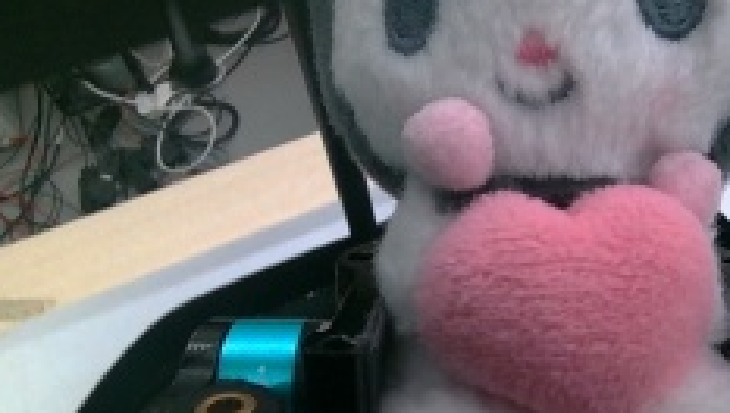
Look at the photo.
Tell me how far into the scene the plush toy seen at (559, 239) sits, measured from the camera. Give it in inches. 2.6 inches.
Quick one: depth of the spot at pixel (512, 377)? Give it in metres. 0.066 metres.
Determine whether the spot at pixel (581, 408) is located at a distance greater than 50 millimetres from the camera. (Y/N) Y.
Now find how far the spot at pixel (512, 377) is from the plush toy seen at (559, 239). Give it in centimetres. 1.5 centimetres.
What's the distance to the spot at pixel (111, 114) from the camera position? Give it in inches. 56.9 inches.
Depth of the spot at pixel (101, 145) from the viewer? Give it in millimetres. 1396 millimetres.
